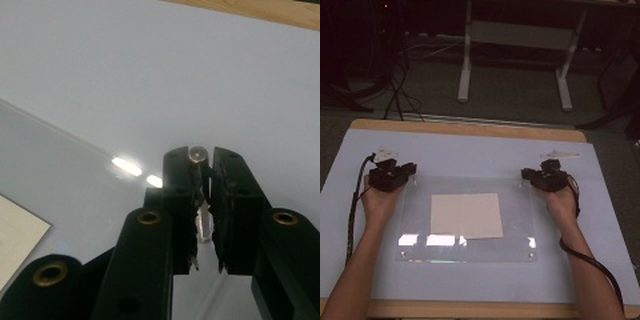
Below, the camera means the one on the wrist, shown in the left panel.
Question: Find the depth of the surface at (131,148). Measure in cm. Return JSON.
Answer: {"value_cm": 18.3}

Question: Judging from the image, how far is the surface at (203,123) from the surface at (283,39) (cm)? Return JSON.
Answer: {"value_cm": 10.2}

Question: What is the true 3D distance from the surface at (303,200) to the surface at (317,148) (cm)? Return JSON.
Answer: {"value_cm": 3.5}

Question: How far does the surface at (317,148) lie from the point of view of this shot (cm)? Return JSON.
Answer: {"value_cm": 15.9}

Question: Report the point-to-point distance between the surface at (90,209) and the surface at (152,125). Measure in cm. Return JSON.
Answer: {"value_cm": 6.7}

Question: Less than 10 cm from the camera: is that where the surface at (90,209) is? Return JSON.
Answer: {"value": false}

